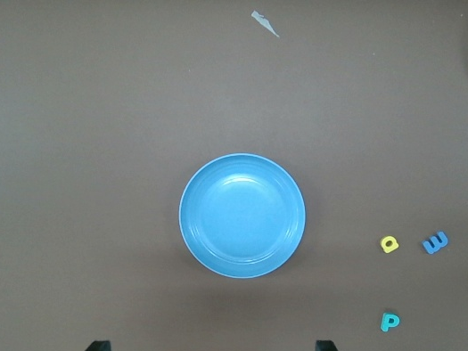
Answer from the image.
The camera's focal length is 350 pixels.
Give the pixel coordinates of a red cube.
This image doesn't seem to have a red cube in it.
